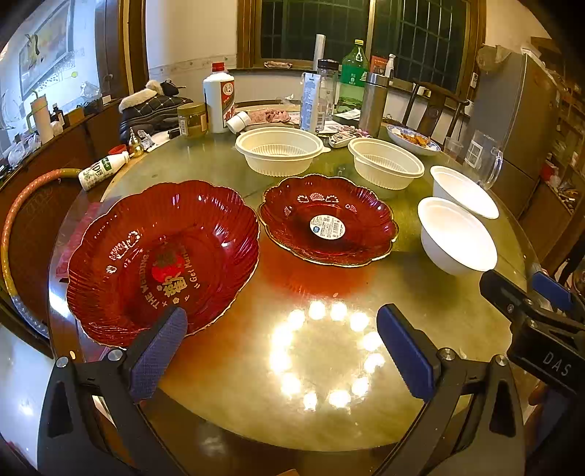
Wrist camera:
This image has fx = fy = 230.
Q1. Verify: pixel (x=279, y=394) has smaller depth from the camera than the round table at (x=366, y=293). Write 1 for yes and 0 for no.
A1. 1

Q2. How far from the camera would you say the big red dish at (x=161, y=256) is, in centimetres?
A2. 22.3 centimetres

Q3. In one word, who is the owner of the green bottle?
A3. Unknown

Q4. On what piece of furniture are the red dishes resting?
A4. On the round table

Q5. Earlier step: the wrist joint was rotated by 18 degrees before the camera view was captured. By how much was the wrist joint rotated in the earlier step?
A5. 18 degrees

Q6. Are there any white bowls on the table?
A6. Yes, there are white bowls on the table.

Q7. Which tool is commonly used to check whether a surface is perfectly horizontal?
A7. A spirit level

